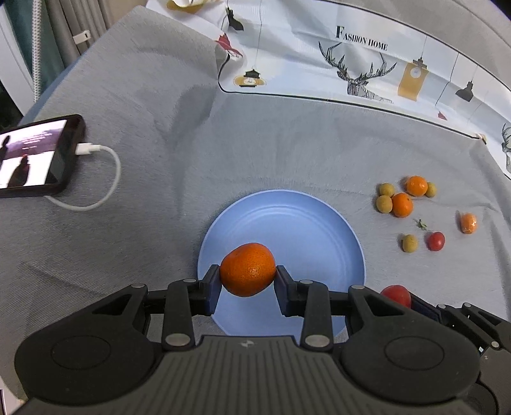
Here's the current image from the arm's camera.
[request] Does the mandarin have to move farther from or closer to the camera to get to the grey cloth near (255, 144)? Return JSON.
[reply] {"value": "farther"}
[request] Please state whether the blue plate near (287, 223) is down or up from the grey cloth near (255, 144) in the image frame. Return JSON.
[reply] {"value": "down"}
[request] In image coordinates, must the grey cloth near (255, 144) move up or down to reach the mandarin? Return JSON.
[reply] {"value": "down"}
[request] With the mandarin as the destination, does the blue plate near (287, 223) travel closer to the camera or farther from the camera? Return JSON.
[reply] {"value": "closer"}
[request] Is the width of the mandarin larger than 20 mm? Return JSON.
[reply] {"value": true}
